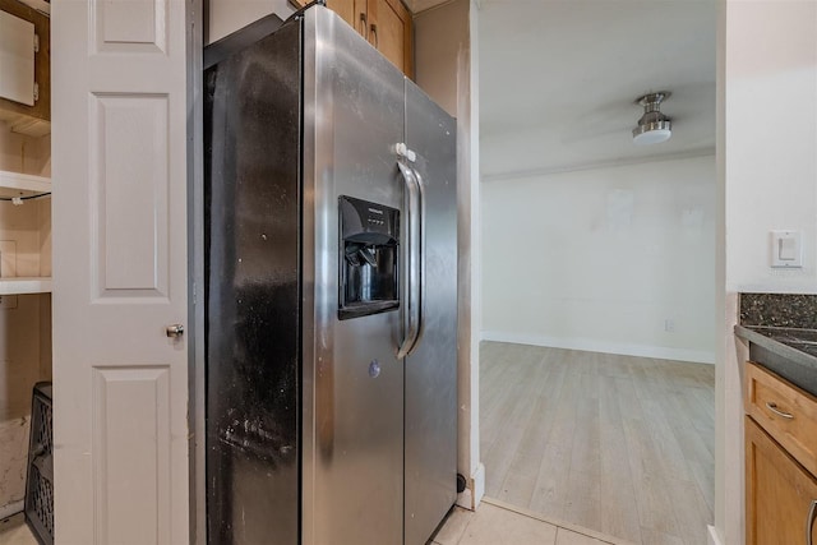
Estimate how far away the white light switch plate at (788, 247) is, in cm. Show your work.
Endpoints: (786, 230), (786, 268)
Actual span ≈ 12.1 cm
Apparent span = 268 − 230 = 38 px
Focal length ≈ 340 px
Distance = focal length × actual span ÷ apparent span = 340 × 12.1 ÷ 38 = 108.3 cm
